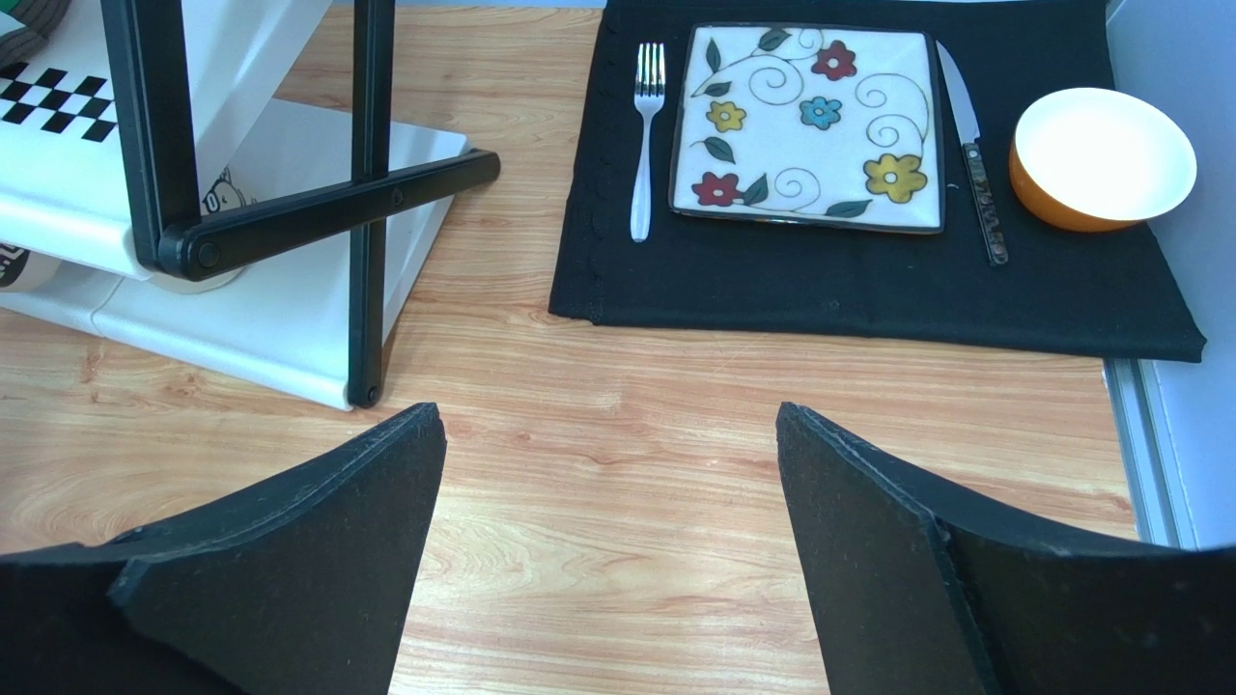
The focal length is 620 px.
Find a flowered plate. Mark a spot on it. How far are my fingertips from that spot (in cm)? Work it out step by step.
Where the fingertips would meet: pixel (607, 417), depth ≈ 14.9 cm
Flowered plate: pixel (804, 128), depth ≈ 52.4 cm
Ahead = object depth - fingertip depth = 52.4 - 14.9 = 37.5 cm
Right of the fingertips ≈ 16.5 cm
Down from the fingertips ≈ -20.0 cm
Straight-line distance = sqrt(ahead^2 + right^2 + down^2) = sqrt(37.5^2 + 16.5^2 + (-20.0)^2) = 45.6 cm
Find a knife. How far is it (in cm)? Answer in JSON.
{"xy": [969, 152], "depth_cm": 50.6}
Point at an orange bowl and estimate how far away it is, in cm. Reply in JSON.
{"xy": [1102, 160], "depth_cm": 45.5}
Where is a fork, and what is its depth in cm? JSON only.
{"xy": [645, 139], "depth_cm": 53.7}
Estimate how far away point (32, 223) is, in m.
0.267
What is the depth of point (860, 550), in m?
0.097
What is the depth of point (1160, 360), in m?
0.435
